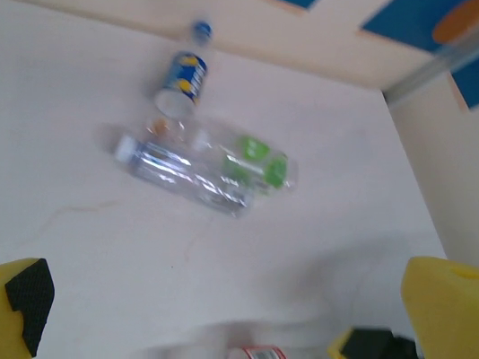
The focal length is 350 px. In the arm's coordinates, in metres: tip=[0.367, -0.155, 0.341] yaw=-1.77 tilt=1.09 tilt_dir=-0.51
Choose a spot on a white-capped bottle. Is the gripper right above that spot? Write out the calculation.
White-capped bottle: at (175, 170)
Going straight down, the gripper lands at: (60, 339)
Gap right in the picture ~ 0.100 m
Gap up in the picture ~ 0.201 m
Picture right, in the arm's axes = (cos(yaw), sin(yaw)) = (cos(-1.77), sin(-1.77)) = (-0.198, -0.980)
Picture up, in the arm's axes = (-sin(yaw), cos(yaw)) = (0.980, -0.198)
Move = gap right * picture right + gap up * picture up = 0.100 * (-0.198, -0.980) + 0.201 * (0.980, -0.198) = (0.177, -0.138) m
New position = tip + move = (0.367, -0.155) + (0.177, -0.138) = (0.544, -0.293) m
Length of the move = sqrt(0.177**2 + (-0.138)**2) = 0.224 m
Lined up (within 0.02 m)? 0.224 >= 0.02, so no
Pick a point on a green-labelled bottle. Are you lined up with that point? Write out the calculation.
Green-labelled bottle: at (256, 167)
Going straight down, the gripper lands at: (60, 339)
Gap right in the picture ~ 0.197 m
Gap up in the picture ~ 0.206 m
Picture right, in the arm's axes = (cos(yaw), sin(yaw)) = (cos(-1.77), sin(-1.77)) = (-0.198, -0.980)
Picture up, in the arm's axes = (-sin(yaw), cos(yaw)) = (0.980, -0.198)
Move = gap right * picture right + gap up * picture up = 0.197 * (-0.198, -0.980) + 0.206 * (0.980, -0.198) = (0.163, -0.234) m
New position = tip + move = (0.367, -0.155) + (0.163, -0.234) = (0.530, -0.389) m
Length of the move = sqrt(0.163**2 + (-0.234)**2) = 0.285 m
Lined up (within 0.02 m)? 0.285 >= 0.02, so no
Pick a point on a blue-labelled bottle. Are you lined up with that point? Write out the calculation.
Blue-labelled bottle: at (184, 77)
Going straight down, the gripper lands at: (60, 339)
Gap right in the picture ~ 0.082 m
Gap up in the picture ~ 0.310 m
Picture right, in the arm's axes = (cos(yaw), sin(yaw)) = (cos(-1.77), sin(-1.77)) = (-0.198, -0.980)
Picture up, in the arm's axes = (-sin(yaw), cos(yaw)) = (0.980, -0.198)
Move = gap right * picture right + gap up * picture up = 0.082 * (-0.198, -0.980) + 0.310 * (0.980, -0.198) = (0.288, -0.142) m
New position = tip + move = (0.367, -0.155) + (0.288, -0.142) = (0.655, -0.297) m
Length of the move = sqrt(0.288**2 + (-0.142)**2) = 0.321 m
Lined up (within 0.02 m)? 0.321 >= 0.02, so no
